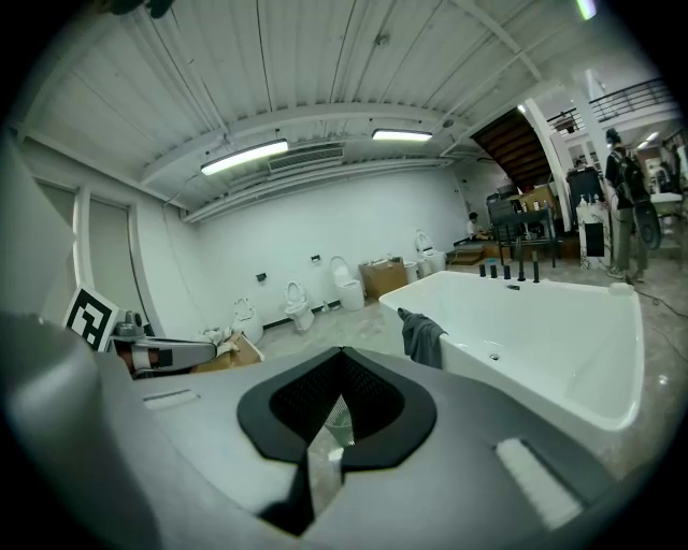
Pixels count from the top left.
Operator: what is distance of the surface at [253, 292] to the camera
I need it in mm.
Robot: About 2764 mm.
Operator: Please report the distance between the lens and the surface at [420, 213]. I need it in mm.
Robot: Around 3546 mm.
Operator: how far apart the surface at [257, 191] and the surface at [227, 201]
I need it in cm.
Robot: It comes to 53.8 cm.
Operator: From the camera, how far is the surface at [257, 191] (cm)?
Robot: 242.8 cm from the camera.
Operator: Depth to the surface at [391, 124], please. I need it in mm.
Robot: Somewhere near 2110 mm.
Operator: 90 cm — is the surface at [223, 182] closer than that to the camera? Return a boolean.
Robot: false
